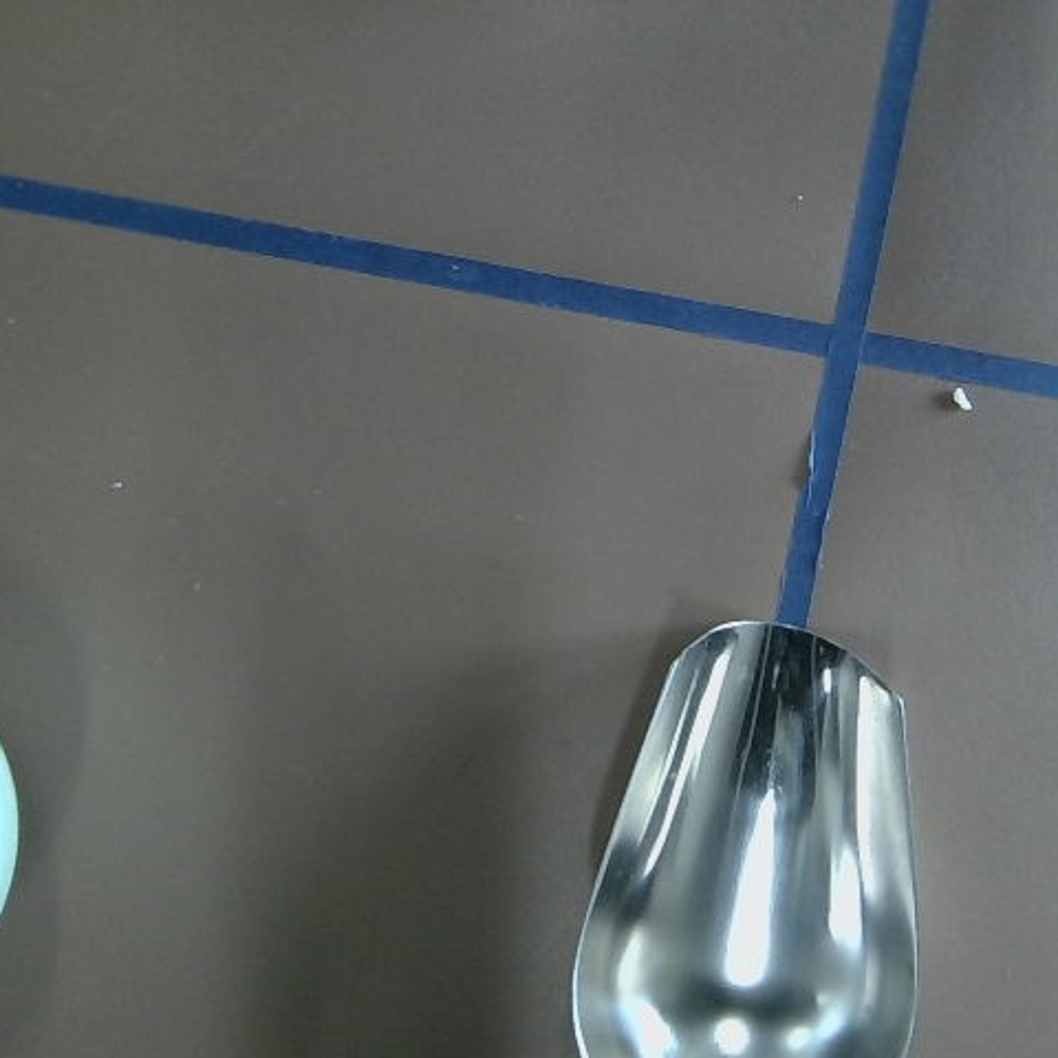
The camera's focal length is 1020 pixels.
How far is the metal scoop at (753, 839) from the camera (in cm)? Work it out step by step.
True span ~ 9.0 cm
Edges: (611, 839), (909, 839)
Span in pixels = 909 - 611 = 298 px
Distance = focal length * true span / span in pixels = 1020 * 9.0 / 298 = 30.8 cm
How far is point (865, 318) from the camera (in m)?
0.32
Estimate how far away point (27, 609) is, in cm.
32.1
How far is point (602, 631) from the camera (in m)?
0.32
